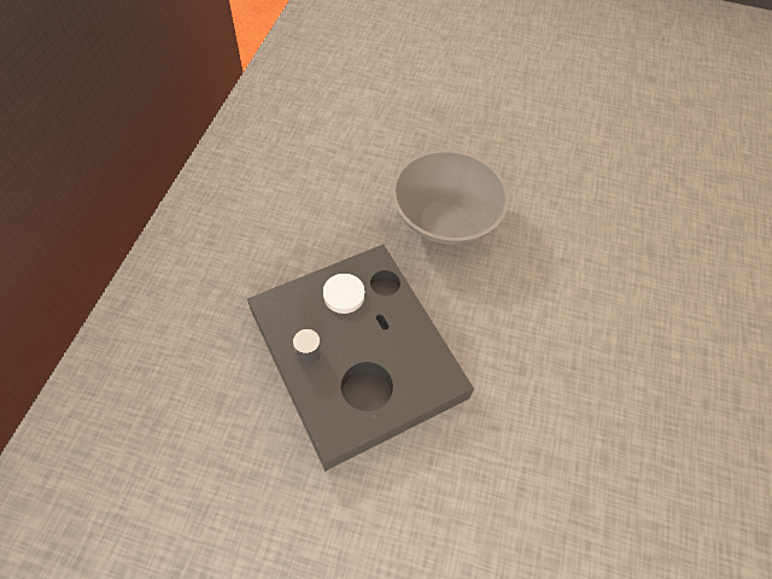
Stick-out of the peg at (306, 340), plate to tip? 0.026 meters
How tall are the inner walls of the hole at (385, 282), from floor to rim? 0.016 meters
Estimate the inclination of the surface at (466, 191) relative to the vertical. 41 degrees
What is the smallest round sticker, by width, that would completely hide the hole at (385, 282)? 0.030 meters
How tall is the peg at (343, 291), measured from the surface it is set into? 0.008 meters
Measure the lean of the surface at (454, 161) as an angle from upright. 25 degrees
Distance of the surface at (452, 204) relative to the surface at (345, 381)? 0.245 meters
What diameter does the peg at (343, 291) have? 0.040 meters
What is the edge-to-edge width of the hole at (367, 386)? 0.047 meters
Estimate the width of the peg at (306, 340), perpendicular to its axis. 0.023 meters
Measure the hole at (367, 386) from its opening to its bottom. 0.024 meters
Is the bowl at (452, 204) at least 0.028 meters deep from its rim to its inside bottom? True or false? true
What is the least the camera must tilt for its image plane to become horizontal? 31 degrees
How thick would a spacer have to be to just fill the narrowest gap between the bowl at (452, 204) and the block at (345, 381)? 0.031 meters
